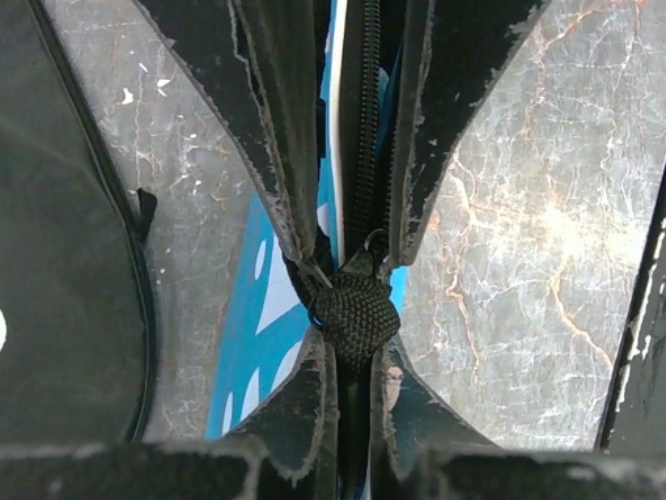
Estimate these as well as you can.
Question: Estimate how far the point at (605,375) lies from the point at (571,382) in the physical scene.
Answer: 22 millimeters.

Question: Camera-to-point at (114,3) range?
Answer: 391 millimeters.

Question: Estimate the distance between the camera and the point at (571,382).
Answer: 340 millimeters.

